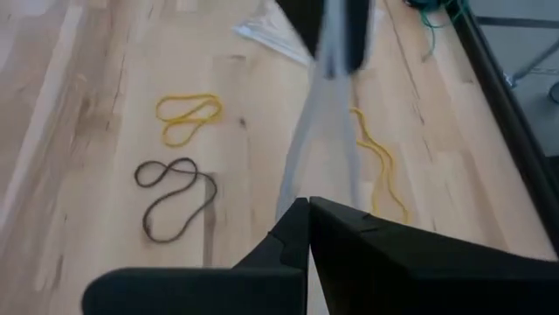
**In this picture, how far from the camera is the point at (101, 169) (cm)? Leave out the unit.**
27.4

**How far off is the point at (520, 209) from whoever took this picture (cm)? Leave out the unit.**
31.0

**i need the depth for the point at (123, 44)
Give it in cm. Leave out the unit.**
34.0

**quick check: the point at (545, 184) or the point at (255, 260) closer to cam?**
point at (255, 260)

**Compute the norm of the vector from the point at (545, 184) to the point at (123, 44). Give it in cm. Leave out the unit.**
51.3

**How far away does the point at (388, 143) sit from the point where this was shot (cm)? Leave out the unit.**
32.5

